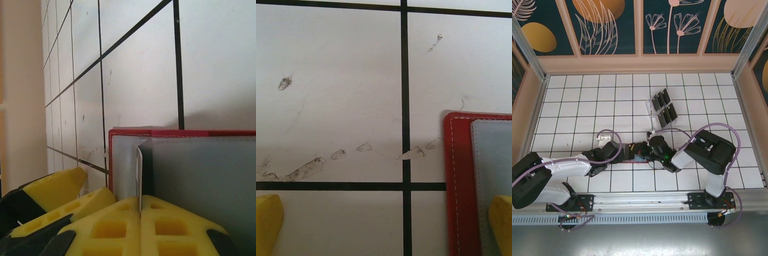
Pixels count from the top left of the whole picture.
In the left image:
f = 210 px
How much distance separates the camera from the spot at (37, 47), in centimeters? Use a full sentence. The camera is separated from the spot at (37, 47) by 59.6 cm.
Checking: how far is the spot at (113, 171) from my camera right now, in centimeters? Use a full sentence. The estimated depth of the spot at (113, 171) from the camera is 15.2 cm.
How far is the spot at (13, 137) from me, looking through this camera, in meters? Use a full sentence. The estimated depth of the spot at (13, 137) from the camera is 0.568 m.
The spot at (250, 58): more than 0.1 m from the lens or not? no
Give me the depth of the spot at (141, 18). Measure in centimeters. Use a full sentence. The estimated depth of the spot at (141, 18) from the camera is 12.6 cm.
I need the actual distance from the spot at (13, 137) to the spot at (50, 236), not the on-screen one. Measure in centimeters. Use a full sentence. The real-world distance between the spot at (13, 137) and the spot at (50, 236) is approximately 53.0 cm.
